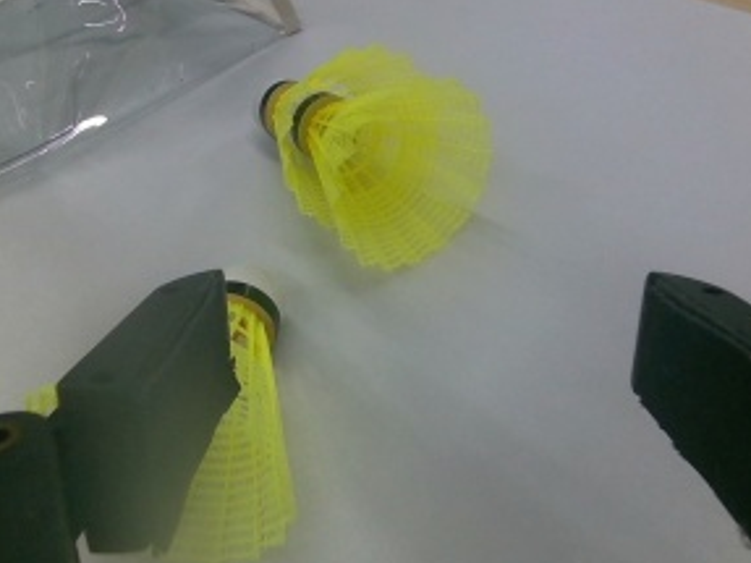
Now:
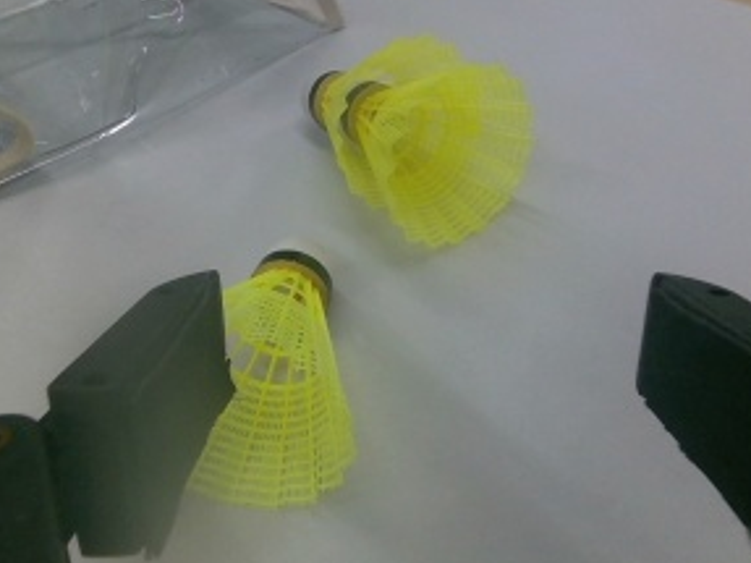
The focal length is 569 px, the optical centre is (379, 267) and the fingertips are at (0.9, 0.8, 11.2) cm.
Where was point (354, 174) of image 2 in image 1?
[305, 192]
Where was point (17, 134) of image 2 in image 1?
out of view
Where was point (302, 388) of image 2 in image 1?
[245, 432]
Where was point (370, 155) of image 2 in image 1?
[320, 173]
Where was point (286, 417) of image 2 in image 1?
[230, 463]
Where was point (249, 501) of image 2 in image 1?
[191, 558]
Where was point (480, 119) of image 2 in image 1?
[437, 132]
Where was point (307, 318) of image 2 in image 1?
[247, 358]
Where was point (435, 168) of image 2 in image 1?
[392, 184]
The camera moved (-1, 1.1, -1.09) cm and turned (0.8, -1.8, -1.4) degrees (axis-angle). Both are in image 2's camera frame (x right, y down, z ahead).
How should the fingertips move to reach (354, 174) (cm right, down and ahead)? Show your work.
In image 1: (305, 192)
Lens distortion: small
With the camera's turn undone = (305, 192) rotated by (-0.8, 1.8, 1.4) degrees = (325, 199)
Shift in x = 325 - 354 = -29 px
Pixels from centre = 325 - 379 = -54 px
Depth = (focal length · move right - pixels from centre · move ahead) / shift = (569 · (-1) - (-54) · (-1.09)) / (-29) = (-569 - 58.86) / (-29) = -627.86 / (-29) = 21.7 cm
Right of the camera = (x - centre x) · depth / focal length = (354 - 379) · 21.7 / 569 = -1.0 cm
Down from the camera = (y - centre y) · depth / focal length = (174 - 267) · 21.7 / 569 = -3.5 cm
From the fingertips = (right, down, depth) - fingertips = (-1.0, -3.5, 21.7) - (0.9, 0.8, 11.2) = (-1.9, -4.3, 10.5) cm
Between the fingers? no
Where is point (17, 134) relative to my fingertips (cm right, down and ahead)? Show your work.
In image 1: out of view, so can't triangulate
Depth ≈ 25.7 cm
Right of the camera ≈ -16.6 cm
Down from the camera ≈ -6.1 cm
From the fingertips = (right, down, depth) - fingertips = (-16.6, -6.1, 25.7) - (0.9, 0.8, 11.2) = (-17.5, -6.9, 14.5) cm
Between the fingers? no
